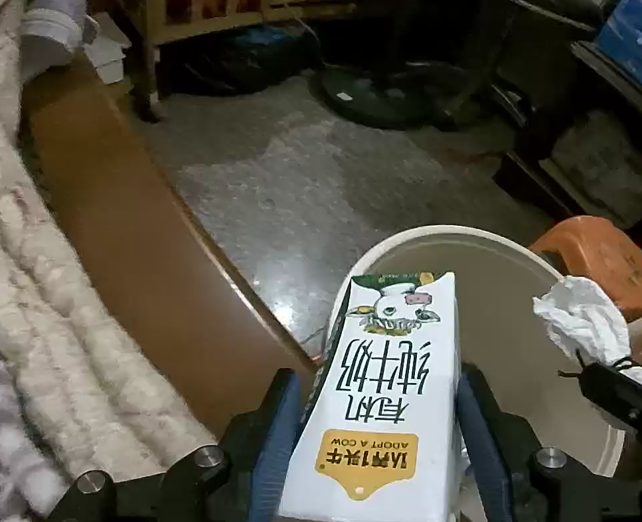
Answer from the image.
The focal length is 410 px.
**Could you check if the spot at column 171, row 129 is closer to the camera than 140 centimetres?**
Yep.

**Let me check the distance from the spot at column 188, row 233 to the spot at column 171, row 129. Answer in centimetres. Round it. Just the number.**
83

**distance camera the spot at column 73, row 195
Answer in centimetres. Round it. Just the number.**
21

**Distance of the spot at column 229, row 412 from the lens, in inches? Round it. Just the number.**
6

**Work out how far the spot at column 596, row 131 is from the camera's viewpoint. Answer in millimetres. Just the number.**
742

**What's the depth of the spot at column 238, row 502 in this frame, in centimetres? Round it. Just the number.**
7

